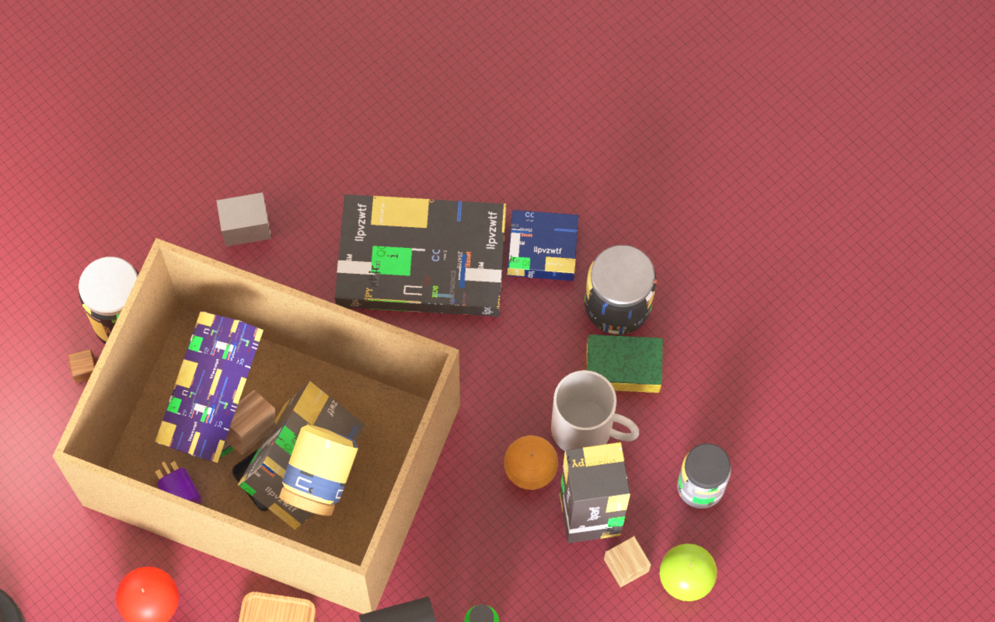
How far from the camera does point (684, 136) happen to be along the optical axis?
10.105 feet

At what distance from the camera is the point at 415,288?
116.68 inches

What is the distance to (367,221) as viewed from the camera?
299.6 cm

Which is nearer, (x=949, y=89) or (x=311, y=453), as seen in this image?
(x=311, y=453)

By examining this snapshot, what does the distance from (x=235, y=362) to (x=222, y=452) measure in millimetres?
188

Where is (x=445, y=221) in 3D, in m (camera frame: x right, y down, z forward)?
(-0.068, -0.118, 2.997)

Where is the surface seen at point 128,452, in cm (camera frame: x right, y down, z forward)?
(-47.5, 18.2, 291.6)

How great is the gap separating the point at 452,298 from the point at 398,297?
7.1 centimetres

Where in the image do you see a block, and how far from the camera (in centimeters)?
(243,219), 297.4 centimeters

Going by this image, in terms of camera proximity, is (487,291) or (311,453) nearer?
(311,453)

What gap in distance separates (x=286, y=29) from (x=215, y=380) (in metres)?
0.614

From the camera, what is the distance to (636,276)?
288.7cm

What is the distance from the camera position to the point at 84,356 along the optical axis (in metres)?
2.932

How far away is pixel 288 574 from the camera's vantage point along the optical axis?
110.15 inches

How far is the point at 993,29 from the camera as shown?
3.140 m

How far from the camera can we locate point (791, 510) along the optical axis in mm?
2900

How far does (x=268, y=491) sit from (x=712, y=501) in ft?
1.846
